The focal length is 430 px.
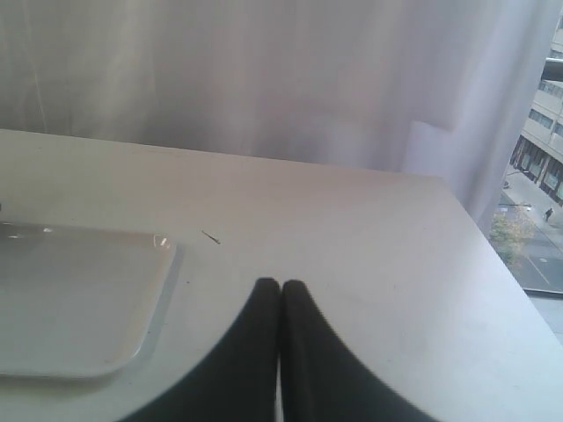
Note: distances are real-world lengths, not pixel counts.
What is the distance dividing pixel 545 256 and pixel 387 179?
1.593 m

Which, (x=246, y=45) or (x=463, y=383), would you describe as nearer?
(x=463, y=383)

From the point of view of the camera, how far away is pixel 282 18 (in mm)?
691

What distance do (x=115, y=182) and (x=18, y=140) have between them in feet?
0.838

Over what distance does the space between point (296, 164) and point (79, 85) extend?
0.408m

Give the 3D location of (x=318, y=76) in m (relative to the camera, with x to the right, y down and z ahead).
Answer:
(0.063, -0.197, 0.732)

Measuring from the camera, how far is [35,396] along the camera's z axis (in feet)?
1.034

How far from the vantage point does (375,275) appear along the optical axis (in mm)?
489

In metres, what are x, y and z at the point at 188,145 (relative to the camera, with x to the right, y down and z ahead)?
(-0.173, -0.089, 0.812)

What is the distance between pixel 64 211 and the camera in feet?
1.835

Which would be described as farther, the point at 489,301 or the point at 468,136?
the point at 468,136

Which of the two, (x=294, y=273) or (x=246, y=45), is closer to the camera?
(x=294, y=273)

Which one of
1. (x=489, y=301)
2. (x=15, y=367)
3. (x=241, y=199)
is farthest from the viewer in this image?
(x=241, y=199)

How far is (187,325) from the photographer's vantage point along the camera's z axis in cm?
39.4

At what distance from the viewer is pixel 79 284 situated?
424mm

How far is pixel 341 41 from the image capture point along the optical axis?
27.65 inches

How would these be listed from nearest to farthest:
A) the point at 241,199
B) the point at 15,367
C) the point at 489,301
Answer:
the point at 15,367, the point at 489,301, the point at 241,199

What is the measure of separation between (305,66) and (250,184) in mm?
221

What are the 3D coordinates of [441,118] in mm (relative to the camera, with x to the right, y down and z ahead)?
(275, -128, 748)

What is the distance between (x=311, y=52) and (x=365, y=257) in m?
0.367

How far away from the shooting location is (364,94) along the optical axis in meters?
0.740

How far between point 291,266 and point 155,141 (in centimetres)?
44.6

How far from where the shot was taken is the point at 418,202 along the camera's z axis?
672mm
